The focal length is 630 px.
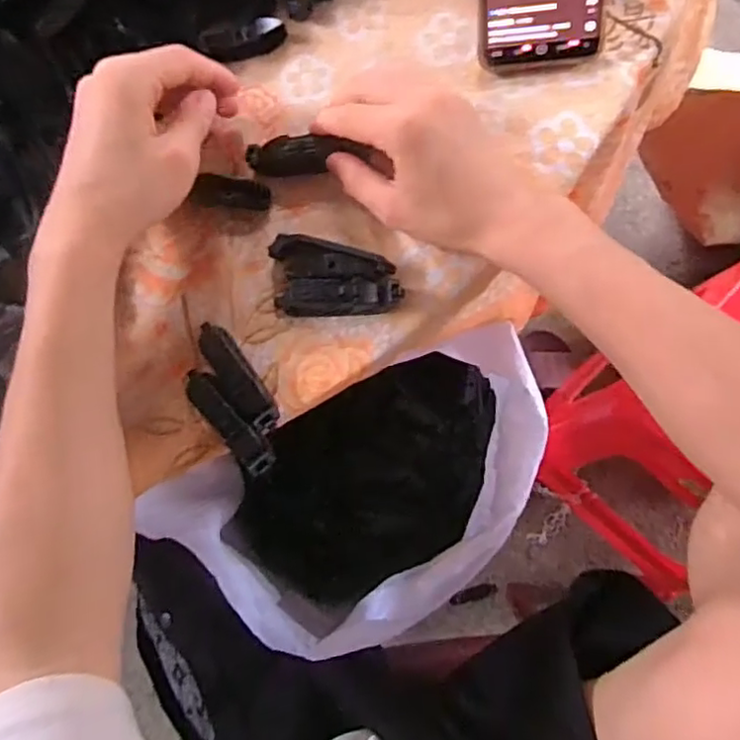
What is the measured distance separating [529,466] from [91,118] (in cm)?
36.5

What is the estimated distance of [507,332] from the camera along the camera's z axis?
0.490 m

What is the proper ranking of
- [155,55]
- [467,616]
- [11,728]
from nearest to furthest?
[11,728], [155,55], [467,616]

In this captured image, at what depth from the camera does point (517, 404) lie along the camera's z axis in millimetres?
485

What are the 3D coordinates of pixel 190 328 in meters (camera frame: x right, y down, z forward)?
(-0.109, -0.025, 0.381)

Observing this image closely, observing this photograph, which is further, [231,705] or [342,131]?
[231,705]

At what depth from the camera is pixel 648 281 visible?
338 millimetres

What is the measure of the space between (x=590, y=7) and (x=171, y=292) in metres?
0.311

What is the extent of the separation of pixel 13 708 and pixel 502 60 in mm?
448

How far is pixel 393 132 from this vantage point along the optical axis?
0.335 metres

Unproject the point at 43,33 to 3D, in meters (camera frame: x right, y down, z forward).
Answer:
(-0.194, -0.200, 0.372)

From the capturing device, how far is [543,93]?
40.2 cm

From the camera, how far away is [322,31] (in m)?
0.414

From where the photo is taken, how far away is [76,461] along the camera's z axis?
1.040 feet

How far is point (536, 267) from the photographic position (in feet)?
1.124

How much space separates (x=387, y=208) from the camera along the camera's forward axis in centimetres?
36.2

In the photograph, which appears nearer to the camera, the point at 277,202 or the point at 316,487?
the point at 277,202

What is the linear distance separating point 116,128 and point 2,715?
0.952 feet

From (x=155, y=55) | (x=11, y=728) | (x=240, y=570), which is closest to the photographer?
(x=11, y=728)

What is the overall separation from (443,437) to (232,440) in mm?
283

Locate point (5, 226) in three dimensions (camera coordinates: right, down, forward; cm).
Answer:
(-21.5, -8.5, 36.8)

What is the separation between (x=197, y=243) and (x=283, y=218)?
0.183 ft

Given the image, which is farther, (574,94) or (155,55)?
(574,94)
